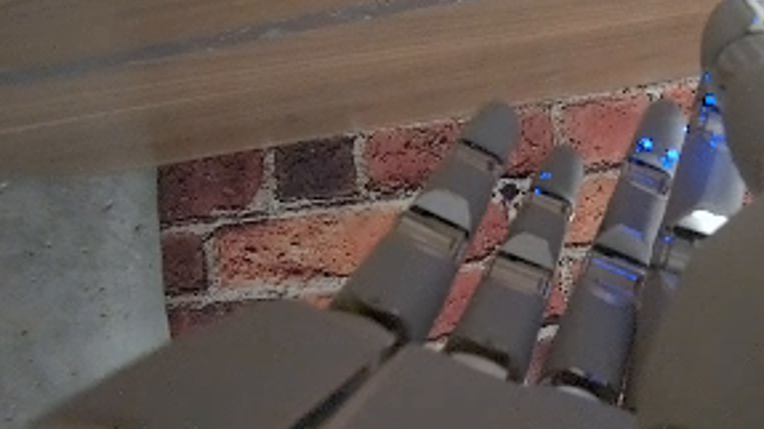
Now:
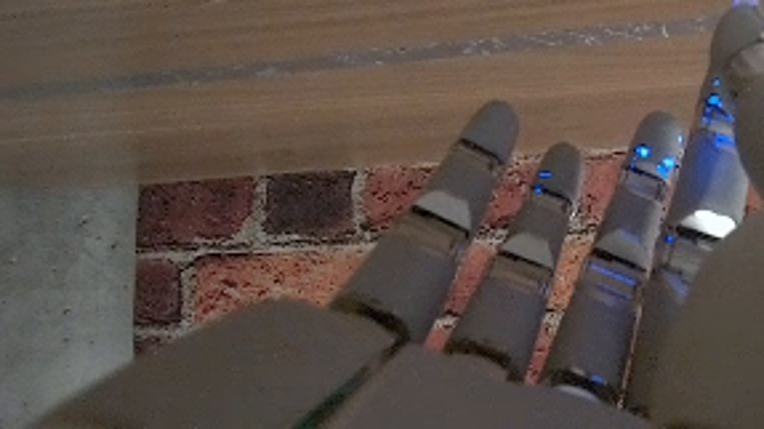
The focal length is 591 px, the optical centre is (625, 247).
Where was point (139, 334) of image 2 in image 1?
[171, 303]
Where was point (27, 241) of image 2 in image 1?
[59, 225]
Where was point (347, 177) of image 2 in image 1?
[348, 142]
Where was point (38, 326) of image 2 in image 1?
[77, 302]
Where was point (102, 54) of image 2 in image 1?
[129, 26]
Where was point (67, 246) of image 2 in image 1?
[95, 228]
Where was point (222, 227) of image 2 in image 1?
[237, 198]
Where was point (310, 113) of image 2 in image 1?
[309, 74]
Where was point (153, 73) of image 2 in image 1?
[171, 42]
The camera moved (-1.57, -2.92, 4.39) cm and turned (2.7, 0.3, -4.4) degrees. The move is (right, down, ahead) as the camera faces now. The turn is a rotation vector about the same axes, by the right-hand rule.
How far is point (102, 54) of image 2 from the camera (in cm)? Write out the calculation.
Match in image 1: (129, 26)
Lens distortion: small, but non-square pixels can throw off triangulation
Depth ~ 25.3 cm
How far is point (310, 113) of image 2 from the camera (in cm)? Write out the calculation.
Match in image 1: (309, 74)
Lens distortion: small, but non-square pixels can throw off triangulation
Depth ~ 35.7 cm
